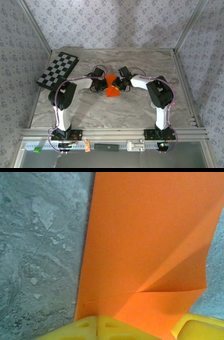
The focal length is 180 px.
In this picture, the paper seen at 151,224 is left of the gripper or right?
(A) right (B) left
(A) right
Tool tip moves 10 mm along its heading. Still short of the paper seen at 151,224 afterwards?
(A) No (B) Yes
(B) Yes
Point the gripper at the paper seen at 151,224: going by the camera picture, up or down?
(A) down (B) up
(B) up
